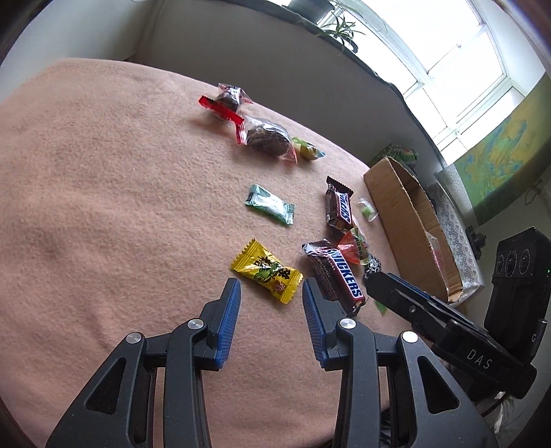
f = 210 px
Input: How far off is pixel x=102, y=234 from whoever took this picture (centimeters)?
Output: Roughly 10.2 cm from the viewpoint.
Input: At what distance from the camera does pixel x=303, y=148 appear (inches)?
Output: Around 10.1 in.
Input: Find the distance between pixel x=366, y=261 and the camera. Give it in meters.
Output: Roughly 0.212 m from the viewpoint.
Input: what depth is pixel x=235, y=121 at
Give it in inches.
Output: Roughly 8.4 in from the viewpoint.
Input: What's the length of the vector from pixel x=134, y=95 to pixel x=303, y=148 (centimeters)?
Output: Best guess: 22.1 cm.
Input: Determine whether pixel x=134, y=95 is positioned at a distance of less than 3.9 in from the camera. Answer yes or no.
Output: no
